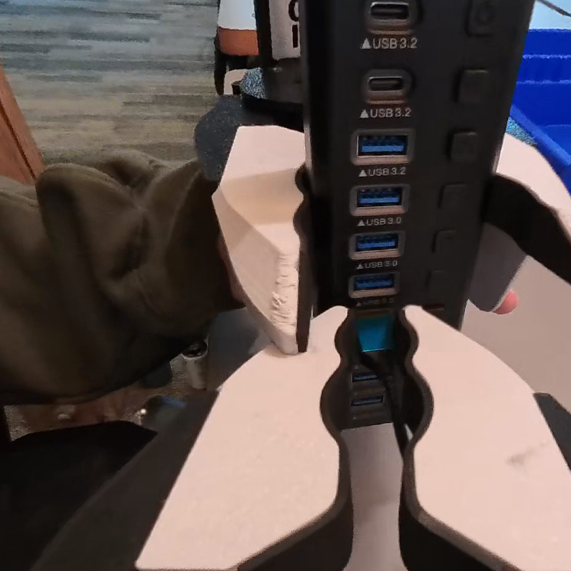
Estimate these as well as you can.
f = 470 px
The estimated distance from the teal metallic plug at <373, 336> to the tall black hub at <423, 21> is 8.3 cm.
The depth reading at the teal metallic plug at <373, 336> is 14.5 cm.
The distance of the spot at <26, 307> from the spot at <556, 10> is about 100.6 cm.
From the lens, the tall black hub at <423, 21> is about 10.5 cm away.
